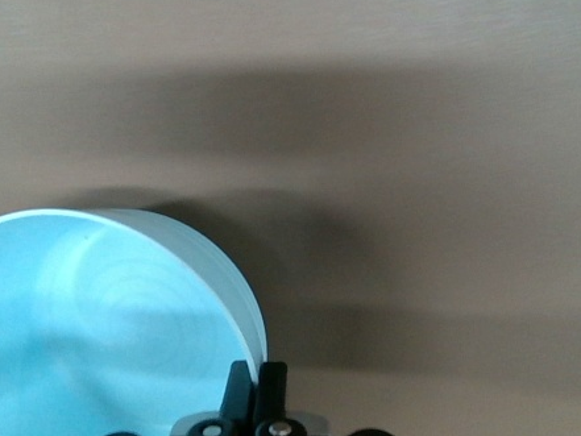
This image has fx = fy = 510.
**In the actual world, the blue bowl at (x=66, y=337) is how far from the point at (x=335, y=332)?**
approximately 0.103 metres

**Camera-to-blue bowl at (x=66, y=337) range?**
approximately 0.197 metres

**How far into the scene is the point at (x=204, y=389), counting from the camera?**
approximately 0.196 metres

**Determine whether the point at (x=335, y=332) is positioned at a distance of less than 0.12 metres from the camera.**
nope

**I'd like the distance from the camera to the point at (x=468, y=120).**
approximately 0.153 metres

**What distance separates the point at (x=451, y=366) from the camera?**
approximately 0.178 metres

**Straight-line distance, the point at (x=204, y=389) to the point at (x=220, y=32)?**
approximately 0.130 metres

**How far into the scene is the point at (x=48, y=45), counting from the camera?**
approximately 0.170 metres

